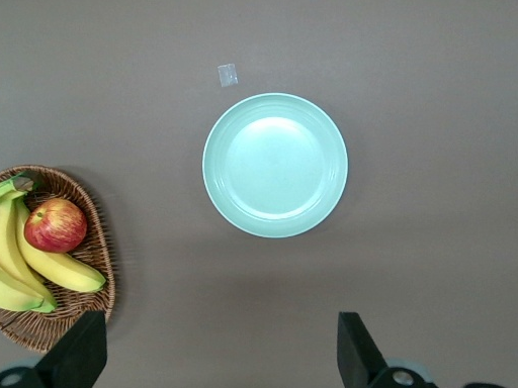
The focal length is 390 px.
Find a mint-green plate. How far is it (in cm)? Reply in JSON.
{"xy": [275, 160], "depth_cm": 55.0}
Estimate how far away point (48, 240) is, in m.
0.512
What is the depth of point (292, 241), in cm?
56.1
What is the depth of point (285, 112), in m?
0.540
